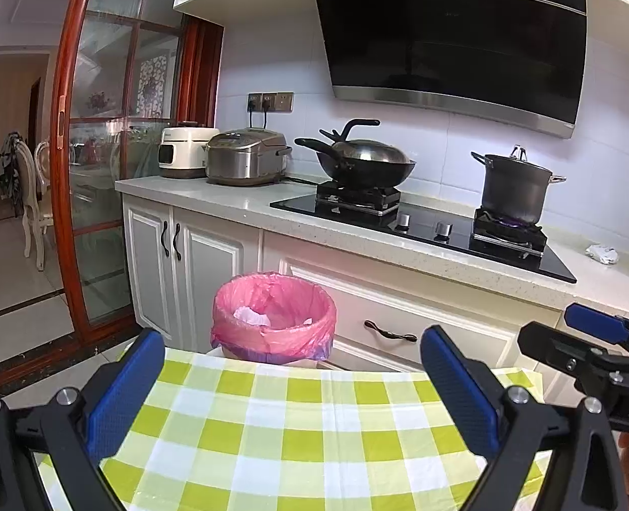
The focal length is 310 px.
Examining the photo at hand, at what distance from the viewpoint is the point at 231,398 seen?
0.434 m

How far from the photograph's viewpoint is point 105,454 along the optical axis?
0.060 metres

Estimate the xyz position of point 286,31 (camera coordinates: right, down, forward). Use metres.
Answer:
(-0.113, -1.030, 1.159)

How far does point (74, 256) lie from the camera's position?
1.062 metres

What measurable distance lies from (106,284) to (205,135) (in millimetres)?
877

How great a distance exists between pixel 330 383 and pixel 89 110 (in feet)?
4.499

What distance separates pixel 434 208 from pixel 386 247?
576 mm

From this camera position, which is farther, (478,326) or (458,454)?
(478,326)

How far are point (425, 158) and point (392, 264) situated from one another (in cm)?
62.3

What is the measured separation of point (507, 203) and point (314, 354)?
1.930 ft

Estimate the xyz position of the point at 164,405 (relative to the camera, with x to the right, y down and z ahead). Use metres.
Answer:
(-0.221, 0.230, 0.392)

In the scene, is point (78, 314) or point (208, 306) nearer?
point (208, 306)

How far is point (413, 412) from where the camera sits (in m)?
0.441

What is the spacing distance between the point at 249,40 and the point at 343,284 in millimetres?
1316

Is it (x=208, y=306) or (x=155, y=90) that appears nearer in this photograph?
(x=208, y=306)

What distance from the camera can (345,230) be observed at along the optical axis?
660 millimetres

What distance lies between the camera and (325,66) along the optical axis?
113.6 centimetres

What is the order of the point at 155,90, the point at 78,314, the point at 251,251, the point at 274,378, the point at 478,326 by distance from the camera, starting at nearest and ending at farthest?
1. the point at 274,378
2. the point at 478,326
3. the point at 251,251
4. the point at 78,314
5. the point at 155,90

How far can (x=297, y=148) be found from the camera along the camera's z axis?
1300 millimetres

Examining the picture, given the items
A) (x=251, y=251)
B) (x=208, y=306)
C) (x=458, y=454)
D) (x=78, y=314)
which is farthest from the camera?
(x=78, y=314)

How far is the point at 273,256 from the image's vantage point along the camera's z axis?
0.788m

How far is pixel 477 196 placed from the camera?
1013mm

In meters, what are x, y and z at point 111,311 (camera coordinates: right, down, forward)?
(-1.041, 0.301, 1.342)
